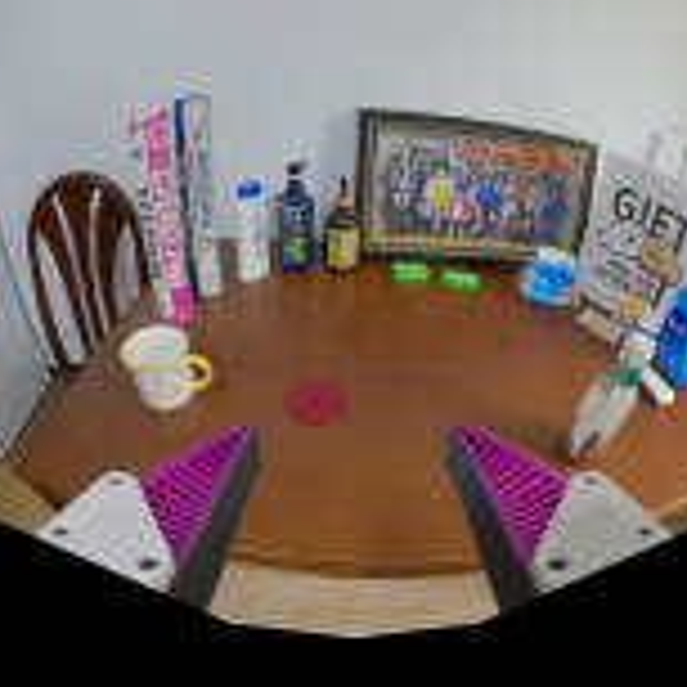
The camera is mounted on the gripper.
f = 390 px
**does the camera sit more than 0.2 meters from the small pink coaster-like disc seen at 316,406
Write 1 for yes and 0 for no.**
1

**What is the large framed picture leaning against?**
The wall behind the table

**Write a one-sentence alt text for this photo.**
A gripper with two purple-ribbed fingers reaches over a brown wooden table holding a mug, bottles, a framed group photo and other items.

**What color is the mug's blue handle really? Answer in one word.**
Yellow

